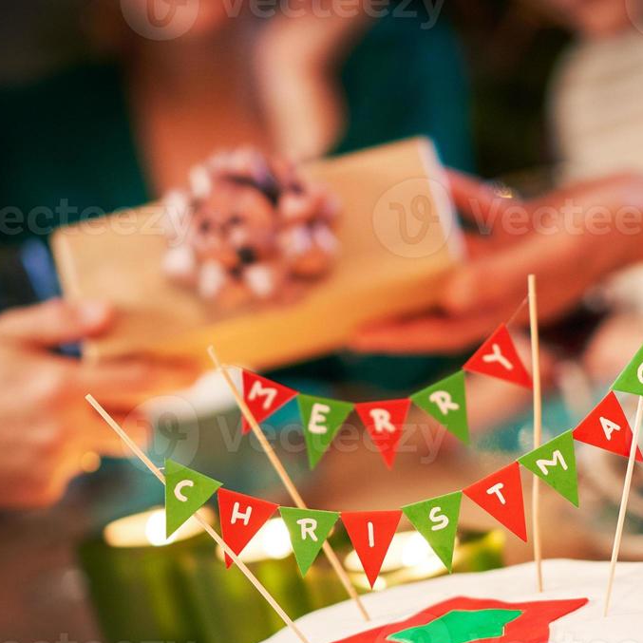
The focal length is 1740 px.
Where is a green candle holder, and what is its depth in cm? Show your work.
Pixel: (222, 592)
Edges: (93, 596), (503, 562)
Apparent size = sqrt((503 - 93)^2 + (596 - 562)^2) = 411 px
Actual size: about 22.7 cm
Depth = focal length * actual size / apparent size = 1740 * 22.7 / 411 = 96.1 cm
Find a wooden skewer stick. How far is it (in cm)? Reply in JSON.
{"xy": [632, 454], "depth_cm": 72.6}
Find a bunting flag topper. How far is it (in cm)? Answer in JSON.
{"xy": [386, 440], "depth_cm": 77.1}
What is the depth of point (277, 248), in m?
0.99
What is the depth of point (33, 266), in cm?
107.2
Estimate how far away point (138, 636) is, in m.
1.00
